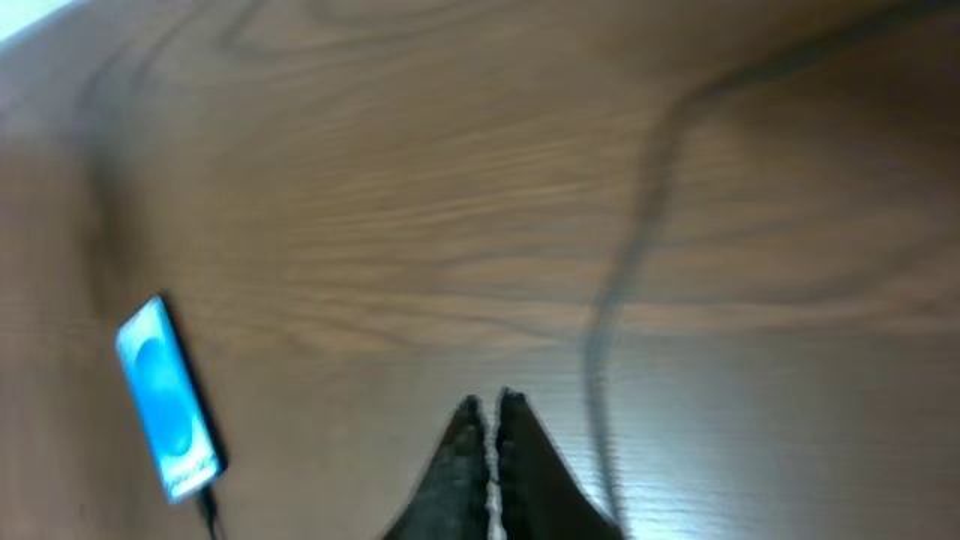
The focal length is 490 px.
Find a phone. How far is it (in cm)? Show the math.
Location: (188, 462)
Edge pixels: (134, 315), (198, 489)
Apparent size = √((198 - 134)² + (489 - 315)²) = 185 px
True size ≈ 15.7 cm
Depth = focal length · true size / apparent size = 490 · 15.7 / 185 = 41.6 cm
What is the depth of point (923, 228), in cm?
20.4
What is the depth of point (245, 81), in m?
0.372
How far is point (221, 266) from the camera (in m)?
0.381
